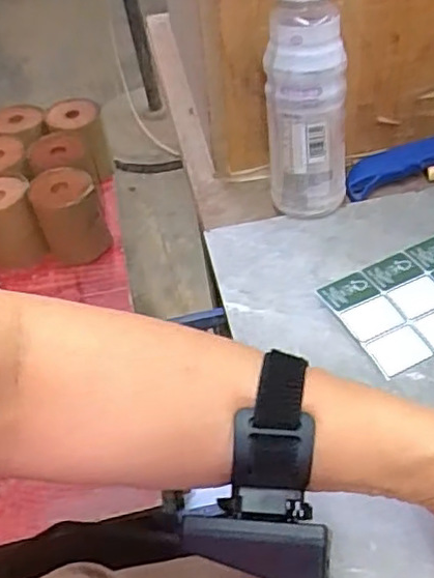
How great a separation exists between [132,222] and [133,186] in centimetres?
17.4

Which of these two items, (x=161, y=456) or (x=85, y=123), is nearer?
(x=161, y=456)

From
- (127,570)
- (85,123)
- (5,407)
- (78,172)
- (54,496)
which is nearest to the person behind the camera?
(5,407)

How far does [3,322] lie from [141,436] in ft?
0.245

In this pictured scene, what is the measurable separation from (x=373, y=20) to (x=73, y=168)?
0.486 meters

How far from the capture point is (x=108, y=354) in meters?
0.280

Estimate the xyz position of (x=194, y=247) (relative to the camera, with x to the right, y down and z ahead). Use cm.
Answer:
(-5.5, -10.3, 160.0)

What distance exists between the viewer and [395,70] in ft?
1.883

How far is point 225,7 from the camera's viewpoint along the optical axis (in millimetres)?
520

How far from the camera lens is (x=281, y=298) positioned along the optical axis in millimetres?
516

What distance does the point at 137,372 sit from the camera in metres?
0.278

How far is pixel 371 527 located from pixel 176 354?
18.3 centimetres

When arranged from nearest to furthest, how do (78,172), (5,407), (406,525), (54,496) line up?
(5,407), (406,525), (54,496), (78,172)

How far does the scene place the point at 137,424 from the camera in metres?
0.277

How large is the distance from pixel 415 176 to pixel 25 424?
1.510 feet

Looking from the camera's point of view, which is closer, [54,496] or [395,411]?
[395,411]

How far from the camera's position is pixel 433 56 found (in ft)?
1.868

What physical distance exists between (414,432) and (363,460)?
2.6cm

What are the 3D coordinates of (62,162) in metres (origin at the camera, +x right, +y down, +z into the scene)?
(-0.215, -0.177, 0.922)

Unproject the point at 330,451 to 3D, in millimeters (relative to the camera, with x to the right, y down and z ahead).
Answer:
(51, 73, 284)

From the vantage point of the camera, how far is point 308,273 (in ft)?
1.735

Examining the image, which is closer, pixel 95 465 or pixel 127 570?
pixel 95 465

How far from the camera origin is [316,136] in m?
0.521
